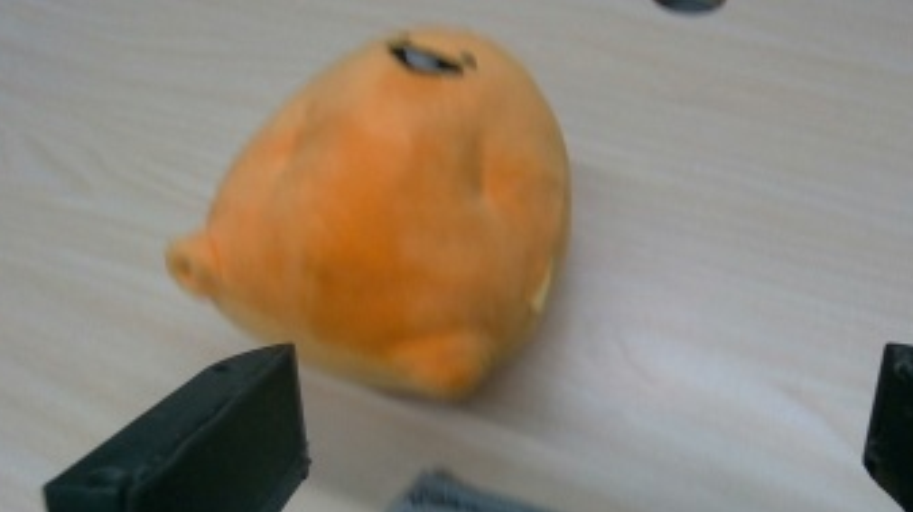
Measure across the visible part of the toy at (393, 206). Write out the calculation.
Actual size: about 11.0 cm
Opposite edges: (275, 116), (537, 317)
Size in the image = sqrt((537 - 275)^2 + (317 - 116)^2) = 330 px
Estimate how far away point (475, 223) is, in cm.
18.8
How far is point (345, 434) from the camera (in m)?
0.24
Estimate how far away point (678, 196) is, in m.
0.30
